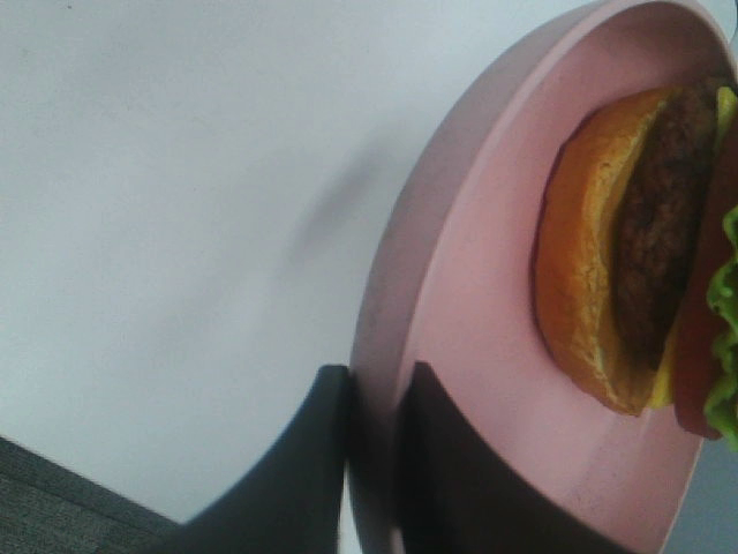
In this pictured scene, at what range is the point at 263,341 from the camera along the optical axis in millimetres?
271

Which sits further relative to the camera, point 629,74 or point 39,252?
point 39,252

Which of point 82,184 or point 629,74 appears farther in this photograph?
point 82,184

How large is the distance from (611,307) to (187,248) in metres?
0.172

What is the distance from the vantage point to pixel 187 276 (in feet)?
0.818

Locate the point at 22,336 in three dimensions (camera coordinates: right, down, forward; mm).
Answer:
(-128, 30, 214)

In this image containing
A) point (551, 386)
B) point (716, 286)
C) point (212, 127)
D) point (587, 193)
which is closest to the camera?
point (716, 286)

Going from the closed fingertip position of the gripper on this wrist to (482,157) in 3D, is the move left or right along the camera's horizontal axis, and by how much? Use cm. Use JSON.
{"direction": "right", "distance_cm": 2.0}

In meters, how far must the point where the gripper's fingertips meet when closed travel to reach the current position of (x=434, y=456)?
0.040

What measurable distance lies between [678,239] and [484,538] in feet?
0.375

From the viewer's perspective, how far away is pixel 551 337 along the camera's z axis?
0.553 feet

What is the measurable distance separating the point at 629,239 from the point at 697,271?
0.059 ft

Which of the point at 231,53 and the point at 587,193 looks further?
the point at 231,53

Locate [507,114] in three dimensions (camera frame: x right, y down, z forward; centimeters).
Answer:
(2.4, -2.4, 10.2)

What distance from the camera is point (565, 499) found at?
19.2 centimetres

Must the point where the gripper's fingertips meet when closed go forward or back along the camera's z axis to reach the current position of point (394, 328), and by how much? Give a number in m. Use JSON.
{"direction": "back", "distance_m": 0.019}

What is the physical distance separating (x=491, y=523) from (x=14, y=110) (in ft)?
0.718

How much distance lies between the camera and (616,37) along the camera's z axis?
0.153 meters

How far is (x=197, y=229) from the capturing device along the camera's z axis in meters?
0.251

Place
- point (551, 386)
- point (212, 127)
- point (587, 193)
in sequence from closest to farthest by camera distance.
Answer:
point (587, 193)
point (551, 386)
point (212, 127)

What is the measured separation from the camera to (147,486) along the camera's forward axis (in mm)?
242

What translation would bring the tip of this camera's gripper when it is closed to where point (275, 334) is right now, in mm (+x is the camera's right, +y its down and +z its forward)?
(-45, 7, 154)

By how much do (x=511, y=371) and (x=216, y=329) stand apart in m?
0.141

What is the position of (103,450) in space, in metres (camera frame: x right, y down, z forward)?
(-0.106, 0.078, 0.232)

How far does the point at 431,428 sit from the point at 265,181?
199mm

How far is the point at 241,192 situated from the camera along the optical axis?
10.36 inches

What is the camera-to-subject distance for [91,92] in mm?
225
